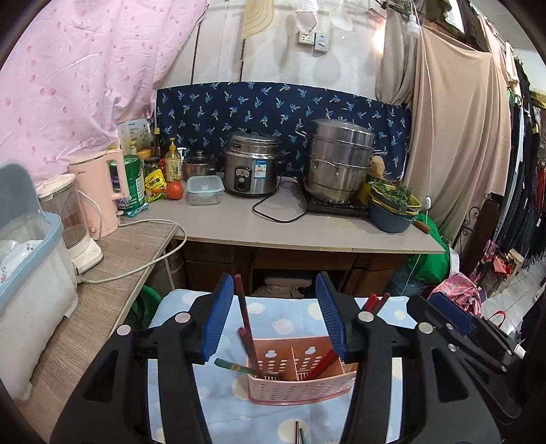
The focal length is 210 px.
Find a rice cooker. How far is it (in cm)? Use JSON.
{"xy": [251, 167], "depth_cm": 81.0}
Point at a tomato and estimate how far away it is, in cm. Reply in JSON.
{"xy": [175, 190], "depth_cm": 78.4}
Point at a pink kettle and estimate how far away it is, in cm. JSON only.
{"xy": [102, 191], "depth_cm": 45.3}
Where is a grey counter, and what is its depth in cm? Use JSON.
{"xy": [307, 232], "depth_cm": 69.8}
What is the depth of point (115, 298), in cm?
32.2
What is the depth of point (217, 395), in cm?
25.6
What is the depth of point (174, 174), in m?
0.895
